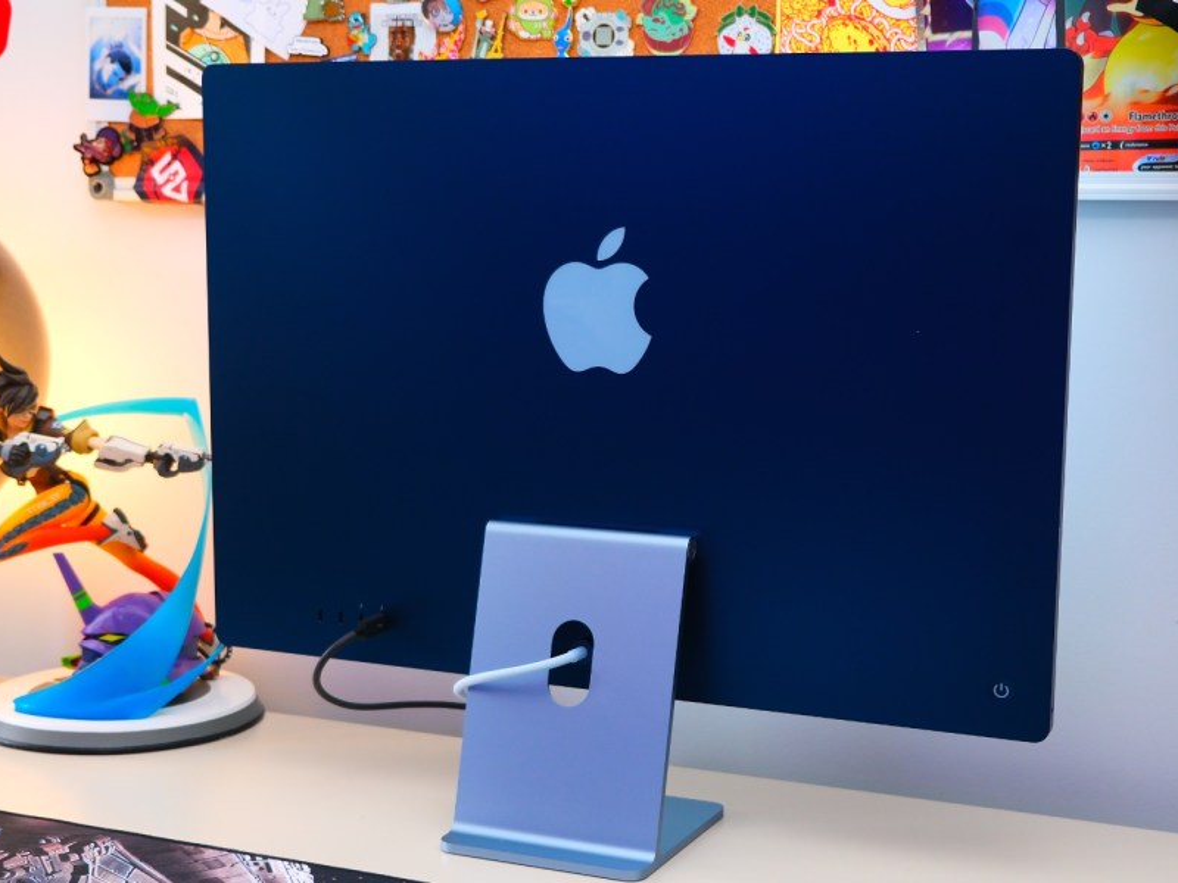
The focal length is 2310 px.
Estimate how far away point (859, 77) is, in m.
1.359
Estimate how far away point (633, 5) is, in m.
1.680
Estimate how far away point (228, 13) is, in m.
1.793
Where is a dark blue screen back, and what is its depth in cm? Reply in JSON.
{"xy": [735, 399], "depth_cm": 140.0}
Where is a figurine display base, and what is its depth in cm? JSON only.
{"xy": [120, 736], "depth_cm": 162.4}
